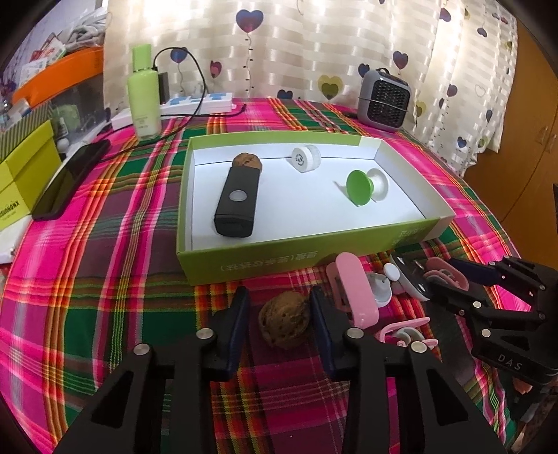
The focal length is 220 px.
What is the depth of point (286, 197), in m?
0.188
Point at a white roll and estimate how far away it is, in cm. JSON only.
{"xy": [305, 159], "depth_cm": 20.2}
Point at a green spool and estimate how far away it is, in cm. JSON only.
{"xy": [364, 186], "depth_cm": 17.7}
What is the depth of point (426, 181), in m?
0.187
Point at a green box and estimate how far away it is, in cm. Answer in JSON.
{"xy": [243, 263], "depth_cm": 11.8}
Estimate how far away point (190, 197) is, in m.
0.162
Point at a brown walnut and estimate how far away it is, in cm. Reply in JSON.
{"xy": [284, 324], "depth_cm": 9.8}
